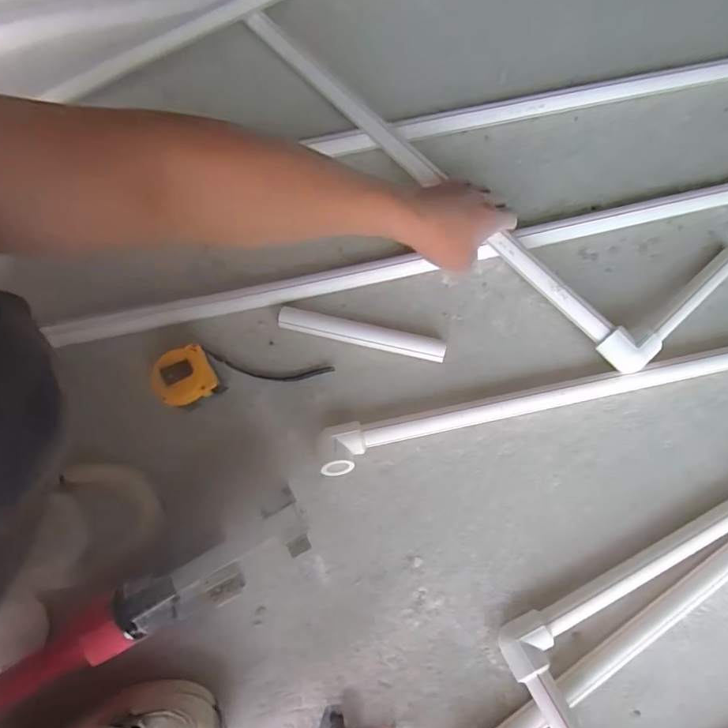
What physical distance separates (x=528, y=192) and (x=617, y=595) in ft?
1.68

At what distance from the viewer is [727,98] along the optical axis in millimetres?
635

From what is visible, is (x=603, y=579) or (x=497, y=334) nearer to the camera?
(x=603, y=579)

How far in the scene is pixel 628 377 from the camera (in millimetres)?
511

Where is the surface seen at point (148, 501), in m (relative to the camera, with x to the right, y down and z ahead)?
(-0.222, 0.145, 0.503)

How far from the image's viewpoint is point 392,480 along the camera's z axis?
525 mm

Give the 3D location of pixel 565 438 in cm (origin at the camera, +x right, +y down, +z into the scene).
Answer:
(22.9, 8.6, 52.1)

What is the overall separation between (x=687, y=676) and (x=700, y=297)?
409 mm

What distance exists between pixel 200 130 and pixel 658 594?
0.58m

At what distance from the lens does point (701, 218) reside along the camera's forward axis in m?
0.59

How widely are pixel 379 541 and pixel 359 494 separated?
54 mm

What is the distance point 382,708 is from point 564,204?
2.043 ft

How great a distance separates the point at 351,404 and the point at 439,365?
4.39 inches

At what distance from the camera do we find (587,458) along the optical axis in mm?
516

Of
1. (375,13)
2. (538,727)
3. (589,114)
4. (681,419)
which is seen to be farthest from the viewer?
(375,13)

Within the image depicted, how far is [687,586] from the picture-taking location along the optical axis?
0.45 m

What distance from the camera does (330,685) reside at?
1.528 feet

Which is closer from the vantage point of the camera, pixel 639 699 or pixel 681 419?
pixel 639 699

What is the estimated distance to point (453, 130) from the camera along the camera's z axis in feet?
2.15

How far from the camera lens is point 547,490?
50.8 centimetres

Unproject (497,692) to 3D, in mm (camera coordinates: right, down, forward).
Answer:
(135, 334, 452)

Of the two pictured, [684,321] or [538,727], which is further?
[684,321]

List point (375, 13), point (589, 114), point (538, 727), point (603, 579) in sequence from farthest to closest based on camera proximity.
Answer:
point (375, 13) → point (589, 114) → point (603, 579) → point (538, 727)
